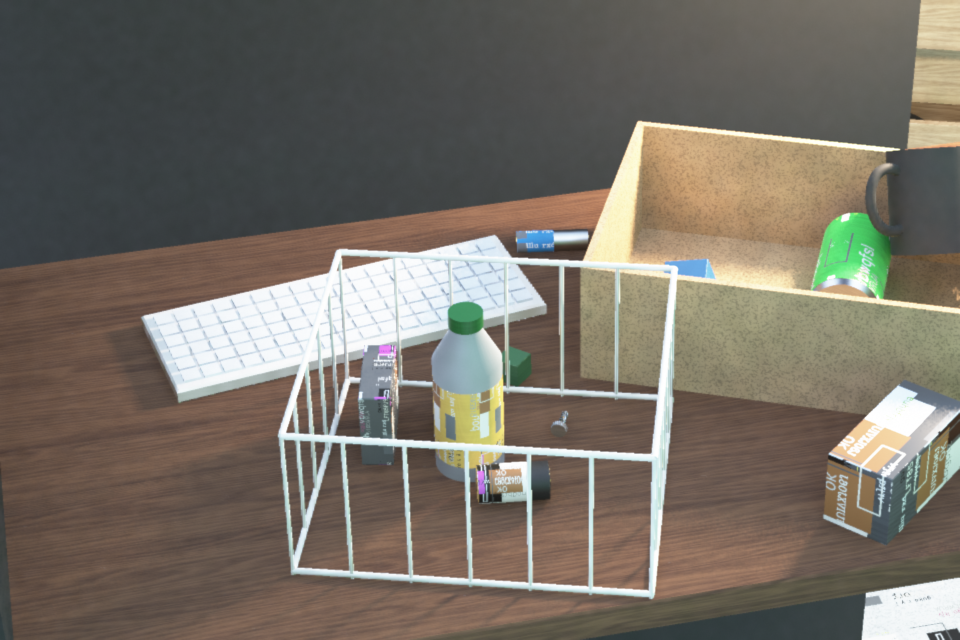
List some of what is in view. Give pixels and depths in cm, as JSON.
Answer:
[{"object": "bolt", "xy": [560, 426], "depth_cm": 208.5}, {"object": "bottle", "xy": [467, 392], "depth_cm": 198.9}]

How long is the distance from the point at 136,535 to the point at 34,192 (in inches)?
23.98

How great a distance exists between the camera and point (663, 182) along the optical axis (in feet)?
7.631

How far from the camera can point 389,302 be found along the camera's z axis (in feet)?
7.350

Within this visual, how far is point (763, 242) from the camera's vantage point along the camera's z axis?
7.661 feet

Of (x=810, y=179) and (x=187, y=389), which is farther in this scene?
(x=810, y=179)

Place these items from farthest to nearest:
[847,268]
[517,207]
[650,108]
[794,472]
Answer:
1. [650,108]
2. [517,207]
3. [847,268]
4. [794,472]

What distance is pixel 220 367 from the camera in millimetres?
2166

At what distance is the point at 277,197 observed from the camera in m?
2.553

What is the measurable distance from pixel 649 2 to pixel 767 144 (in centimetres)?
30.9

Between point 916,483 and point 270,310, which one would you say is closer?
point 916,483

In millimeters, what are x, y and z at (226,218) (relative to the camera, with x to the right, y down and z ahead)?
(-272, -109, 2554)

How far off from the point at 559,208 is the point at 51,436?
58.4 cm

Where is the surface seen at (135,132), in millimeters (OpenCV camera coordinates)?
(-357, -195, 2473)

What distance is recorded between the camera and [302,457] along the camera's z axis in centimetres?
207.8

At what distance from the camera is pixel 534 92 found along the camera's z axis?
8.354 ft

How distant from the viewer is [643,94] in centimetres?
257.6

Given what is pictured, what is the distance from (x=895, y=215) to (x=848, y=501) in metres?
0.350
